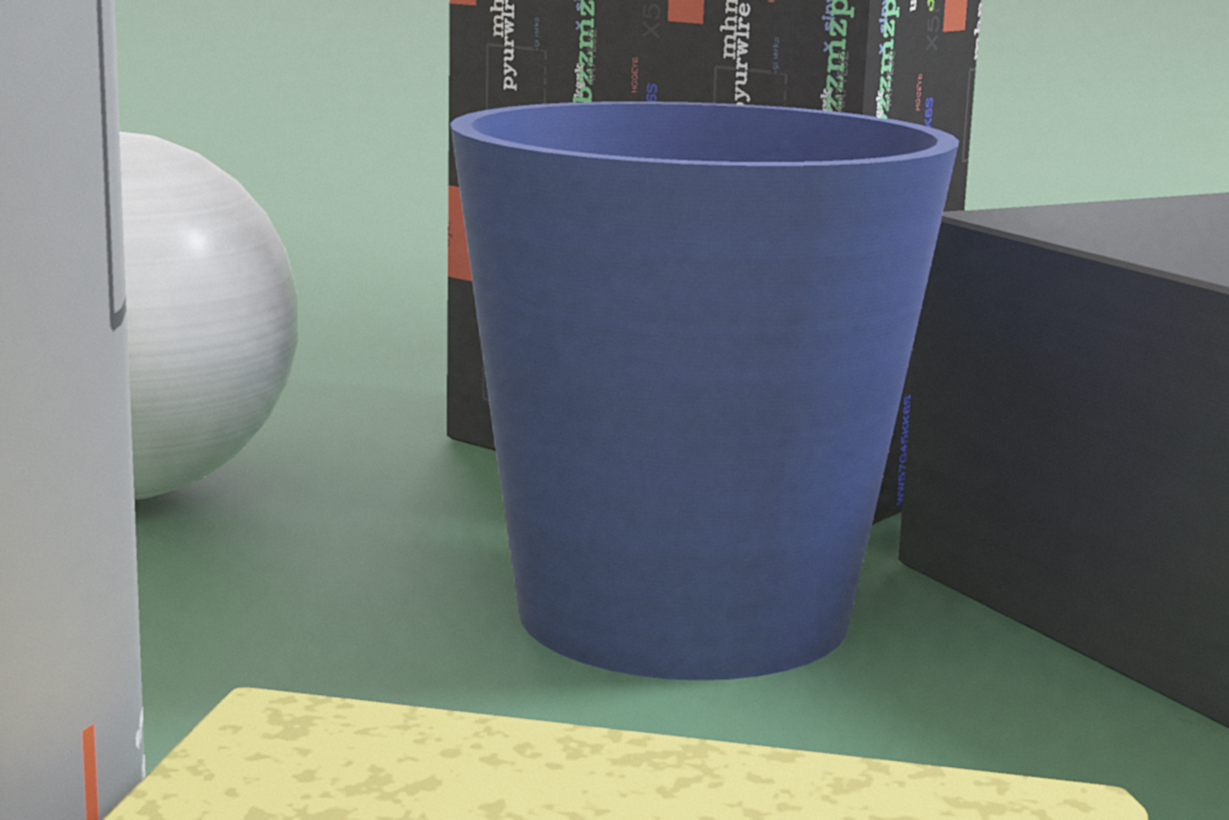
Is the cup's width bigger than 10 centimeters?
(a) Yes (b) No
b

